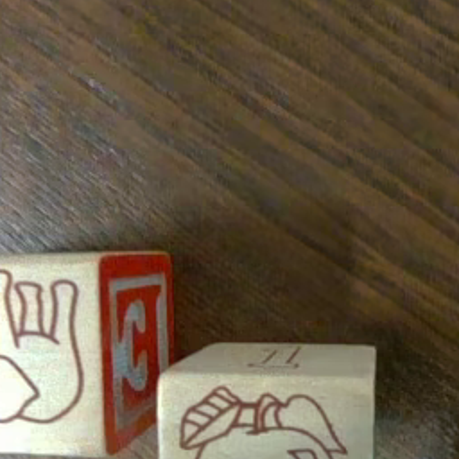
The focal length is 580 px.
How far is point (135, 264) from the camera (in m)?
0.094
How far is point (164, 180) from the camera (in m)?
0.111
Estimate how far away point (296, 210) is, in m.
0.108
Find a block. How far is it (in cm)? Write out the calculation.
Location: (43, 327)
Edges: (42, 255), (42, 452)
Apparent size = 452 - 255 = 197 px
True size: about 2.9 cm
Distance = focal length * true size / apparent size = 580 * 2.9 / 197 = 8.5 cm
